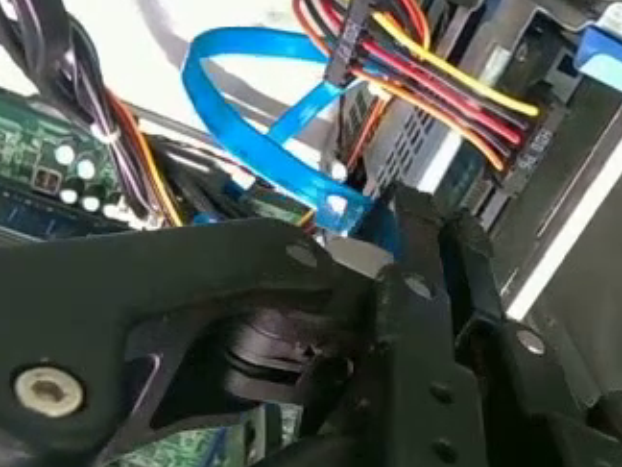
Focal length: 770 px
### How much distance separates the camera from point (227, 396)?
~4.2 inches.

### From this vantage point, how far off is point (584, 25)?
~6.6 inches.

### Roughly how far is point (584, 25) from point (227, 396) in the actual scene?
~4.6 inches.

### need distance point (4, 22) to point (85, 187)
~4.5 inches.

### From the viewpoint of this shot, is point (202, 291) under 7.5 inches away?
Yep.

